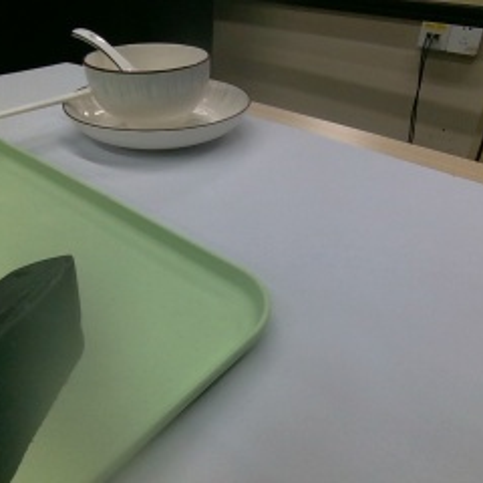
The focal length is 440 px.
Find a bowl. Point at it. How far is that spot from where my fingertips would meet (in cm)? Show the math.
Where the fingertips would meet: pixel (285, 266), depth ≈ 11.2 cm
Bowl: pixel (151, 95), depth ≈ 36.9 cm
Ahead = object depth - fingertip depth = 36.9 - 11.2 = 25.7 cm
Right of the fingertips ≈ -9.3 cm
Down from the fingertips ≈ -12.9 cm
Total distance = √(ahead² + right² + down²) = √(25.7² + (-9.3)² + (-12.9)²) = 30.2 cm
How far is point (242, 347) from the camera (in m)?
0.20
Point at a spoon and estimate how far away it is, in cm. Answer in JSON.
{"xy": [83, 35], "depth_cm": 41.8}
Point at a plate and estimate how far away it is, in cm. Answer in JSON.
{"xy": [182, 135], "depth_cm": 37.4}
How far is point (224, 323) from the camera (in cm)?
22.0
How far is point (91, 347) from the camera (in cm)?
20.4
